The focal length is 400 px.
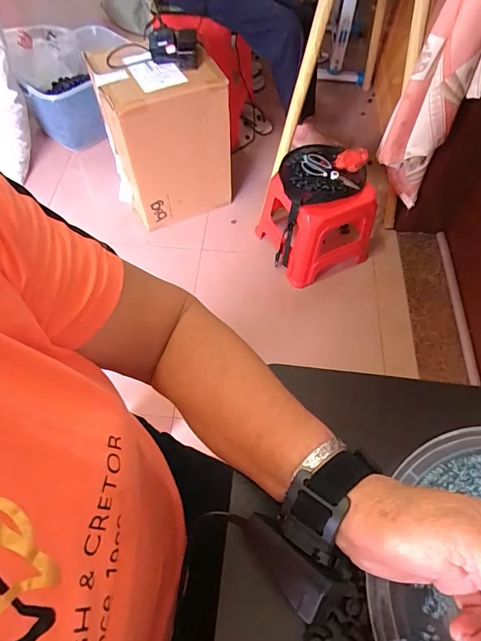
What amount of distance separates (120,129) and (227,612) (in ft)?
3.953

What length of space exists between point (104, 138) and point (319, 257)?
1095 millimetres

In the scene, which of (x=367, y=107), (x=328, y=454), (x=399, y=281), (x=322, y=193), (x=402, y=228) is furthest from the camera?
(x=367, y=107)

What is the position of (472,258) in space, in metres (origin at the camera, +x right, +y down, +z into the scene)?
(0.767, -0.206, 1.313)

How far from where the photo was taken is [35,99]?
1610mm

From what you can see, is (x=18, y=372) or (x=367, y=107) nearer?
(x=18, y=372)

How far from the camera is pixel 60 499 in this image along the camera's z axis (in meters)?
0.216

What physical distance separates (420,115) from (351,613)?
115.9 centimetres

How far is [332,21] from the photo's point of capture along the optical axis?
7.085 ft

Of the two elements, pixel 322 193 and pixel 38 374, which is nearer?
pixel 38 374

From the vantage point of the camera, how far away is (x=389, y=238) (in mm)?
1474

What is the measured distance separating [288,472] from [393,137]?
1.220 m

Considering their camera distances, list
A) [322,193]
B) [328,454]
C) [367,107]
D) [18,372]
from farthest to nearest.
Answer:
[367,107], [322,193], [328,454], [18,372]

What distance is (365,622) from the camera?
27.2 cm

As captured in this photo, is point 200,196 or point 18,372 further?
point 200,196

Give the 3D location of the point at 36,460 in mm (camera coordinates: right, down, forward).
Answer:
(-107, 73, 209)

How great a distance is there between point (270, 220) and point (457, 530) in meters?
1.262

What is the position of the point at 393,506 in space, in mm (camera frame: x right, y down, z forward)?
(85, 103, 220)

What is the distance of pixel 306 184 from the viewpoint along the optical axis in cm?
120.8

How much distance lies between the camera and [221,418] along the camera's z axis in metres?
0.296

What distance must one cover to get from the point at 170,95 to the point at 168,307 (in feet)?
3.560

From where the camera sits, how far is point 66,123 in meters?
1.650

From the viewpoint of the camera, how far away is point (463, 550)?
19.6cm
